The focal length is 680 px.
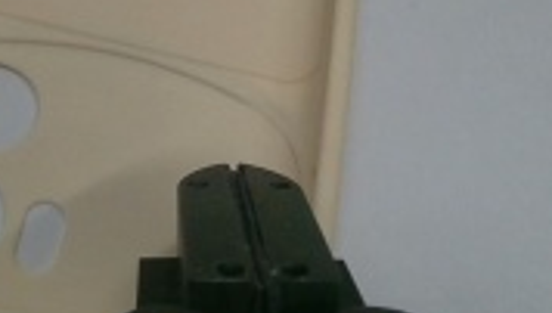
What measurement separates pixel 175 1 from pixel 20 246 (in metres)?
0.059

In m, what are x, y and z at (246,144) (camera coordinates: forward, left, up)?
(0.120, 0.006, 0.002)

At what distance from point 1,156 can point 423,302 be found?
0.247 feet

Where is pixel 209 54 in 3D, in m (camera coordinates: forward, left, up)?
(0.128, 0.013, 0.019)

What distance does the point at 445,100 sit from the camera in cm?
14.1

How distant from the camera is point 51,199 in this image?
0.104m

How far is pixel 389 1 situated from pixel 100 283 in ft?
0.284

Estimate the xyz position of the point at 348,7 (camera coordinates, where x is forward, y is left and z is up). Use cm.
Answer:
(13.8, -1.4, 2.9)

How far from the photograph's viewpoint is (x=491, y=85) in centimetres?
14.5

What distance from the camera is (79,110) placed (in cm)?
11.4

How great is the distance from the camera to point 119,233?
0.105 metres

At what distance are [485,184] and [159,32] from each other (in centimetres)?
6.8

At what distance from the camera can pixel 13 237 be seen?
3.92 inches

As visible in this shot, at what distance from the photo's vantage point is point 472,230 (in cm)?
12.8

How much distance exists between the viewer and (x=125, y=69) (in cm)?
12.1

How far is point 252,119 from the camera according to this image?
4.86 inches

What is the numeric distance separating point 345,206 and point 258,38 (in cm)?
3.7
